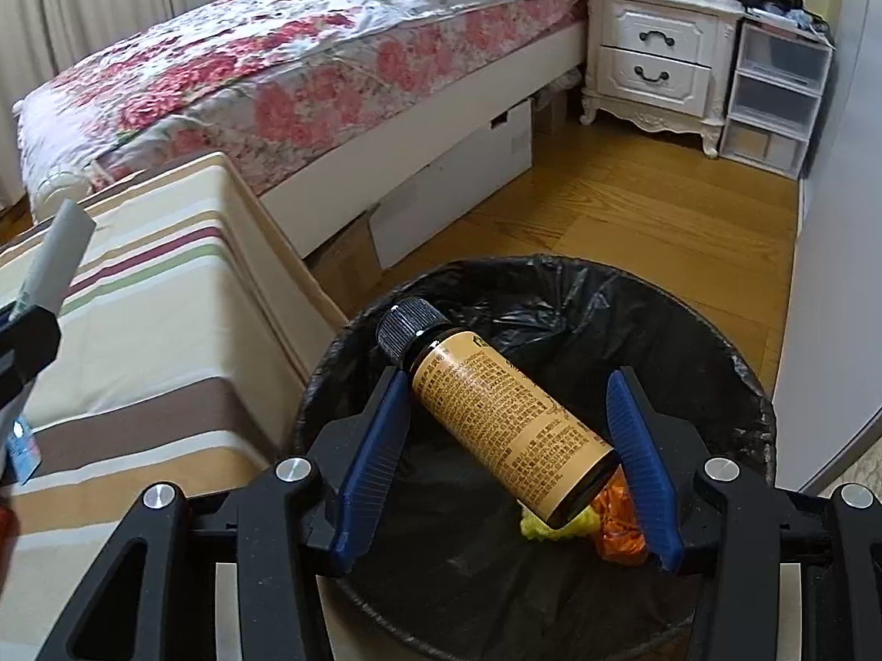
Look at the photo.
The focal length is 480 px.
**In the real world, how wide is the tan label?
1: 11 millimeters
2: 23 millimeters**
2

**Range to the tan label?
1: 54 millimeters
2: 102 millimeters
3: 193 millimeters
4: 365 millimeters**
2

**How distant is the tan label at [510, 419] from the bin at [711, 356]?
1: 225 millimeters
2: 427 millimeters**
1

